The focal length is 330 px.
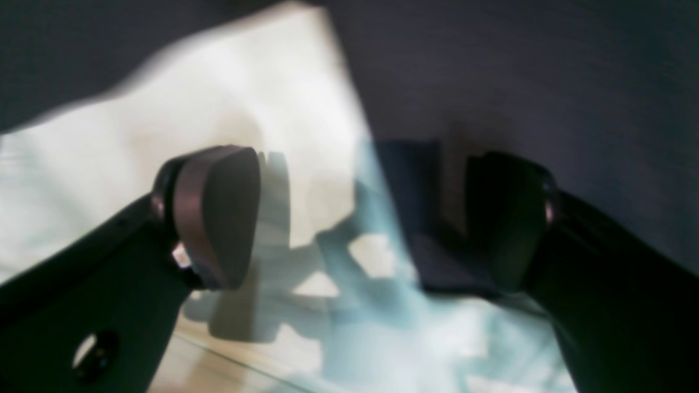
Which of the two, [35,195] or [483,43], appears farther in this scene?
[35,195]

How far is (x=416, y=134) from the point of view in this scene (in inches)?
5.11

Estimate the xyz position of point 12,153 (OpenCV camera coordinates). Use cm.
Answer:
(-16.0, -2.0, 16.3)

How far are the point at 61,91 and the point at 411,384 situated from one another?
20.6 cm

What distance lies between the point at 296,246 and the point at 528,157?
0.10m

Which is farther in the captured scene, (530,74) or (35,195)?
(35,195)

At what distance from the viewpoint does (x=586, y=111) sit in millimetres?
119

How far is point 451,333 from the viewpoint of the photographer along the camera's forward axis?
14.4 cm

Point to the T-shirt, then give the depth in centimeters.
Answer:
[157, 103], 14.5 centimeters

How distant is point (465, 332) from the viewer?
0.14m

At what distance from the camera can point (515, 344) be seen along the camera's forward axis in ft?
0.46

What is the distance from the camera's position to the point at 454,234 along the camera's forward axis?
5.32 inches

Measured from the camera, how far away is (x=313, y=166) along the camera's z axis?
5.48 inches

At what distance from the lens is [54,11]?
14.5 cm

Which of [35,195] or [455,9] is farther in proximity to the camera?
[35,195]

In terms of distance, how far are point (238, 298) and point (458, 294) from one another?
0.10 meters

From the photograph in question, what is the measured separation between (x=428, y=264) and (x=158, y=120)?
0.430 ft

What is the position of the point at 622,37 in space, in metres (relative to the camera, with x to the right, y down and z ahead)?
(0.097, -0.057, 0.113)
